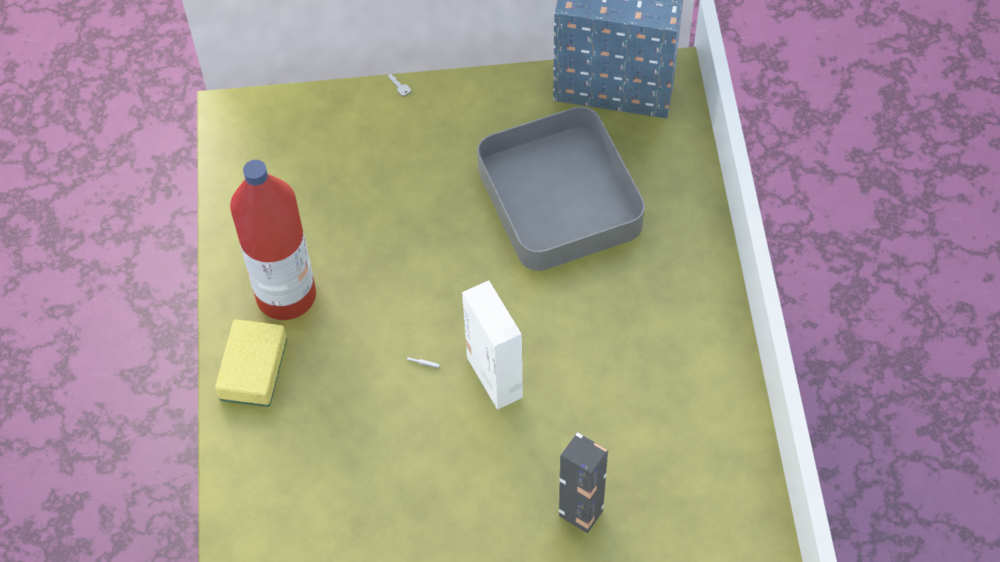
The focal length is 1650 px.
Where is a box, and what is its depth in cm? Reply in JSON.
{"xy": [616, 54], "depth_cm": 244.4}
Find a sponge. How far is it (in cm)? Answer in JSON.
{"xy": [251, 363], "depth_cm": 229.4}
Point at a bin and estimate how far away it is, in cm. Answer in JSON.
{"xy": [560, 188], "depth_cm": 248.0}
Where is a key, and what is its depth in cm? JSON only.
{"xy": [400, 87], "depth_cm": 258.6}
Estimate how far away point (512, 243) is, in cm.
242.9
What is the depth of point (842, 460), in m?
3.09
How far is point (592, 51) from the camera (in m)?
2.45
